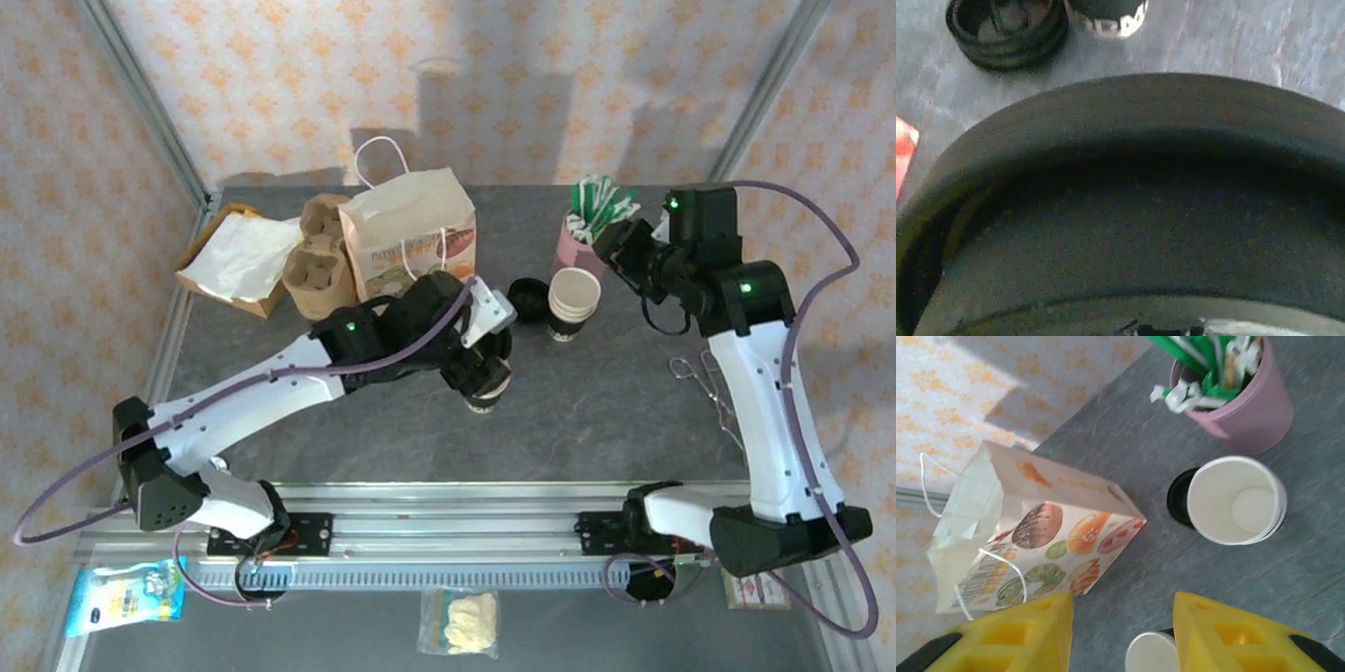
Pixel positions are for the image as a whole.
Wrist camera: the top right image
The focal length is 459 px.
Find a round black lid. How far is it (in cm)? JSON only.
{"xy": [1007, 23], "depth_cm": 36.4}
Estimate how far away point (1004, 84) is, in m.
0.380
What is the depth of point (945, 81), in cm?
38.1
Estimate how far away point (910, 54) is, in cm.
39.1
